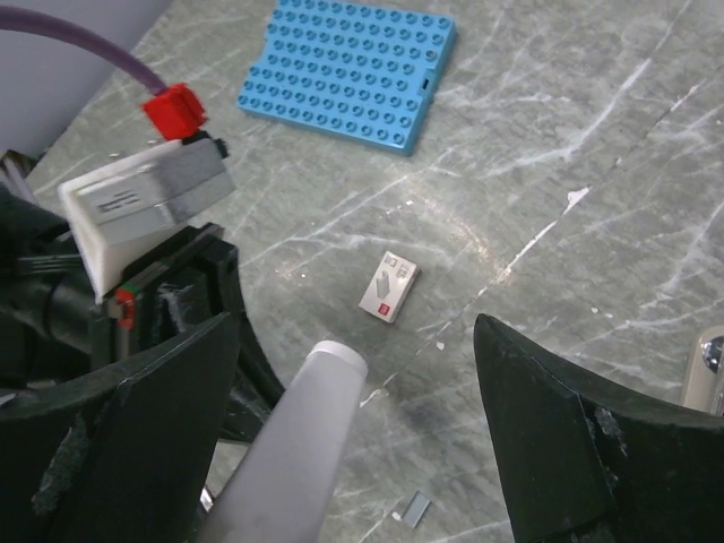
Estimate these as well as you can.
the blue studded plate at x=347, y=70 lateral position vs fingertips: 1.8 cm to the left.
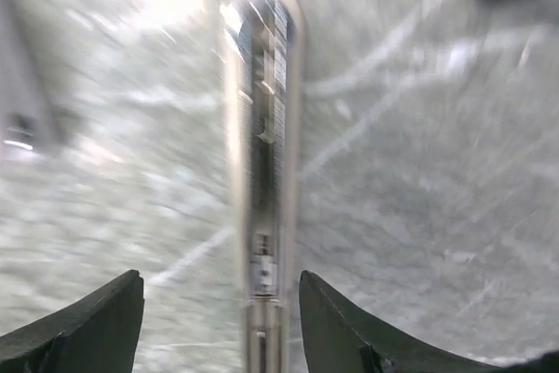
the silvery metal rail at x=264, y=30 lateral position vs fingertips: 1.8 cm to the right.
